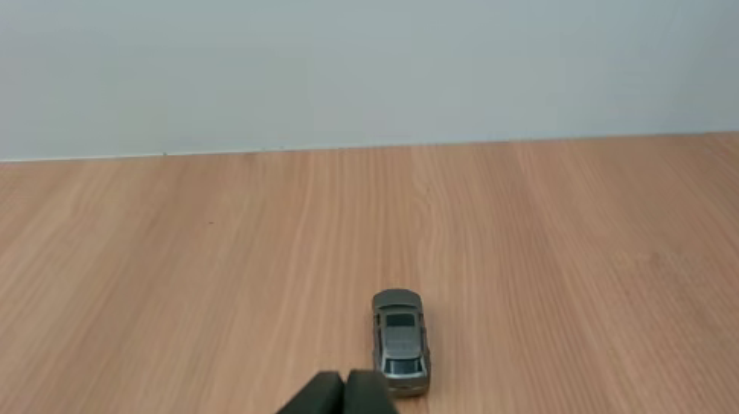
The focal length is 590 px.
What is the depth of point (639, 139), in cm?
48.2
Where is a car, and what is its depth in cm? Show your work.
Location: (403, 358)
Opposite edges: (373, 343), (426, 342)
Size in the image = sqrt((426 - 373)^2 + (343 - 342)^2) = 53 px
True size: about 2.6 cm
Depth = focal length * true size / size in the image = 590 * 2.6 / 53 = 28.9 cm
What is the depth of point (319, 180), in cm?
44.0
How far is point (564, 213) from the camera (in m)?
0.397
